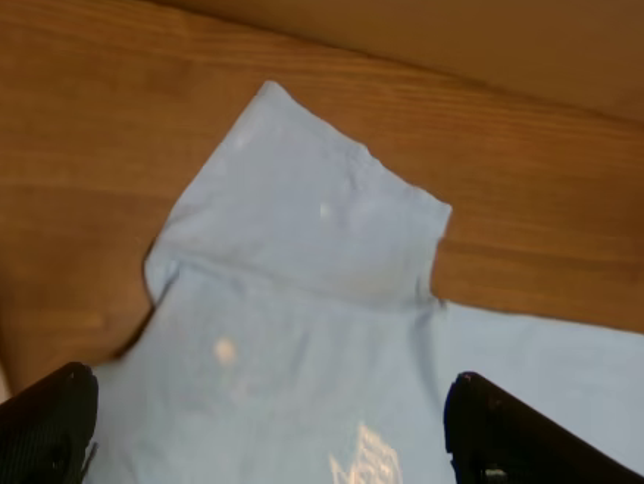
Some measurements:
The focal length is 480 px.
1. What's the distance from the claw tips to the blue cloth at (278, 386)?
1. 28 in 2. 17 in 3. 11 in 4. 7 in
3. 11 in
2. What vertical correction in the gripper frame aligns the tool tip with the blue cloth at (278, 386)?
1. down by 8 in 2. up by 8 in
1. down by 8 in
